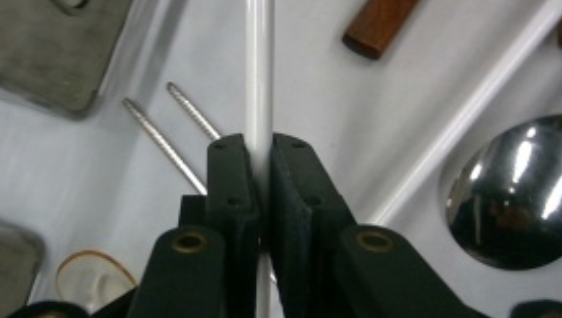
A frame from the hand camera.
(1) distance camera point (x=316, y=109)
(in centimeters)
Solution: Approx. 17.0 cm
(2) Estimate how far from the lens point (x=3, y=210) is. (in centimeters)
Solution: Approx. 18.0 cm
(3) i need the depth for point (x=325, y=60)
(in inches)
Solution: Approx. 6.8 in
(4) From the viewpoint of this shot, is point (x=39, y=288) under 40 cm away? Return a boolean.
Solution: True
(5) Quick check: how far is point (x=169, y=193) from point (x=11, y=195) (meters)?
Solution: Approx. 0.074 m
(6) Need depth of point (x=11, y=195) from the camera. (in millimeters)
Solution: Approx. 181 mm
